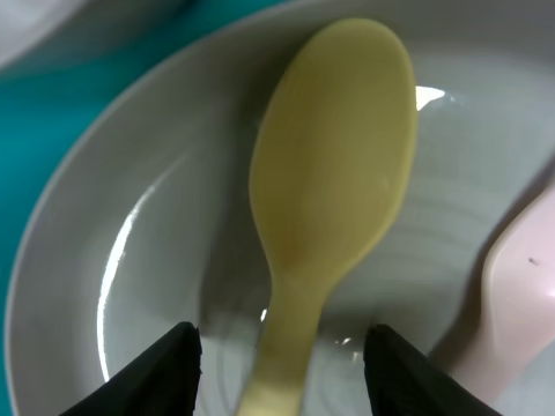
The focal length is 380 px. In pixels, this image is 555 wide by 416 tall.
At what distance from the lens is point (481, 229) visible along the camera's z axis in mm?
89

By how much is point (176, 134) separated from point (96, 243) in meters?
0.036

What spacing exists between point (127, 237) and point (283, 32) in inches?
2.49

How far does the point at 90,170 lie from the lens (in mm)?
82

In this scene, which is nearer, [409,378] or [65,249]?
[409,378]

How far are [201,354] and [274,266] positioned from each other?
0.128 ft

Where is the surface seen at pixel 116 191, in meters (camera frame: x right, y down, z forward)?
(-0.038, -0.004, 0.089)

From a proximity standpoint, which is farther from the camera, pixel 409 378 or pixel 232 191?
pixel 232 191

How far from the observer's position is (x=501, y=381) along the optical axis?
0.099 meters

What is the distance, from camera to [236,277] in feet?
0.326

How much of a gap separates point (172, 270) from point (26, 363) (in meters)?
0.043

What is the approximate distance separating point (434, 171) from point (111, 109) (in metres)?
0.071

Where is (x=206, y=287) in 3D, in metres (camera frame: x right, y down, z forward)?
(-0.019, 0.021, 0.101)

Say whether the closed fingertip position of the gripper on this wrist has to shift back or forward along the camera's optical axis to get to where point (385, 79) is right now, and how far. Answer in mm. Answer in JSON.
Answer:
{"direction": "back", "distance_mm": 20}

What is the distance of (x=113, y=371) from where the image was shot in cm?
11.2

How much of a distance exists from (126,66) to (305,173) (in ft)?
0.176

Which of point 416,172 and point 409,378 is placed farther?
point 416,172

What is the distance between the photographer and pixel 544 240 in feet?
0.285

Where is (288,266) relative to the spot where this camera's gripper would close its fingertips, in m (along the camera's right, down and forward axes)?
(0.002, -0.021, -0.008)

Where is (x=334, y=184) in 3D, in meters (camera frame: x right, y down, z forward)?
(0.012, -0.005, 0.081)

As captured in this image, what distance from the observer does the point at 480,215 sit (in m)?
0.088

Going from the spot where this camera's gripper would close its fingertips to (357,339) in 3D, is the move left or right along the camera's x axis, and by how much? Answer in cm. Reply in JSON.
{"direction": "right", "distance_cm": 2.1}

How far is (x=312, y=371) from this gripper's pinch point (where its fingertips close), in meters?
0.017

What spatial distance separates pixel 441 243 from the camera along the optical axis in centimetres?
9.1

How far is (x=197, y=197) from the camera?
0.093 metres
